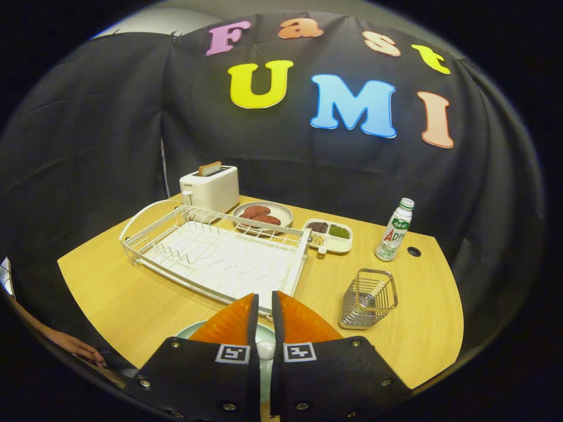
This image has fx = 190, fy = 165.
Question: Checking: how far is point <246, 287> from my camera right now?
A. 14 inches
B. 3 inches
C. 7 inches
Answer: A

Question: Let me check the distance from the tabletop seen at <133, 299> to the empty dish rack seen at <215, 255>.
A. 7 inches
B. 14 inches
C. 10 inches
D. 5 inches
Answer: C

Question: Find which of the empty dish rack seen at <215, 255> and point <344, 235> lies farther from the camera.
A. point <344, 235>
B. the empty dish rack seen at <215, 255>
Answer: A

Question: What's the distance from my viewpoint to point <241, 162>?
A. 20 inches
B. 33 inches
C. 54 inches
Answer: B

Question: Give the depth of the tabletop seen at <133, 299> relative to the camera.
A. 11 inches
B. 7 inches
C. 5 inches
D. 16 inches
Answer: A

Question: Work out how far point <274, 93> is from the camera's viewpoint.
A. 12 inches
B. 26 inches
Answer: B

